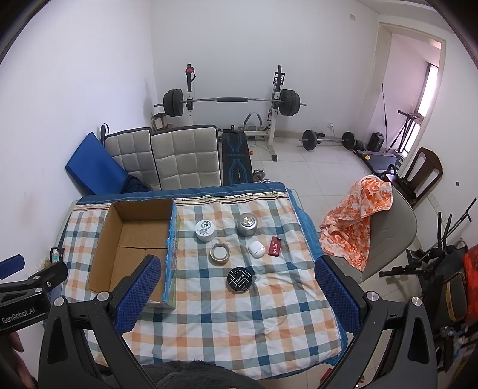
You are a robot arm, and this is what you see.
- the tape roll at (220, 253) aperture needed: 6.6 cm.
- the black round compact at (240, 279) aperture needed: 7.9 cm.
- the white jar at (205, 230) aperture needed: 6.7 cm.
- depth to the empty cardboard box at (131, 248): 55.8 cm.
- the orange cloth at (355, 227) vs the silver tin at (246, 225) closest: The silver tin.
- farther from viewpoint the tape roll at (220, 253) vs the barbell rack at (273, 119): The barbell rack.
